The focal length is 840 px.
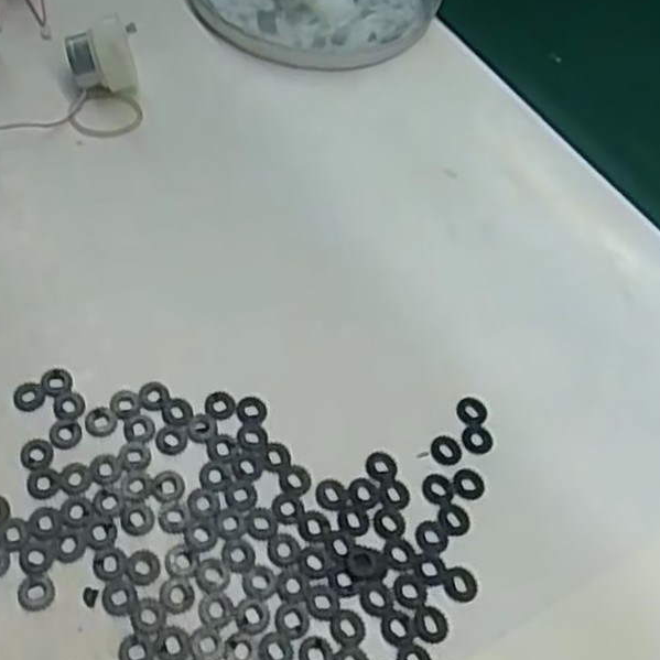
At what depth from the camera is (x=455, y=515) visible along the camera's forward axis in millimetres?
292

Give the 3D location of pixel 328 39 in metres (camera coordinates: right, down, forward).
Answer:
(-0.002, -0.145, 0.408)

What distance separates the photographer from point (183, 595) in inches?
10.16

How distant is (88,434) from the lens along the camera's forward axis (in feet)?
0.91

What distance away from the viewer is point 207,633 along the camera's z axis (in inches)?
9.99

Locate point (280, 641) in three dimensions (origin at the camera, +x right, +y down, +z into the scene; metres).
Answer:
(-0.016, 0.092, 0.258)

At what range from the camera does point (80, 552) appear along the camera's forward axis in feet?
0.85

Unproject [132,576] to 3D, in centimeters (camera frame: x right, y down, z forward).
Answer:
(-6.2, 7.5, 25.8)

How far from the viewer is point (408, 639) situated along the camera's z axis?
0.27 m

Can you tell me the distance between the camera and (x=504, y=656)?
27.1 cm

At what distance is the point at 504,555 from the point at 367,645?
0.06 meters

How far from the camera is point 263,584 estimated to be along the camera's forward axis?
0.27m

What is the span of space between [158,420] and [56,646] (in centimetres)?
7.7

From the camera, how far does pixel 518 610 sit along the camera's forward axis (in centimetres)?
27.9

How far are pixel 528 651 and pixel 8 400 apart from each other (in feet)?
0.60

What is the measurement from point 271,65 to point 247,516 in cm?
21.8

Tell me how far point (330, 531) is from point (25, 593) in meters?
0.10
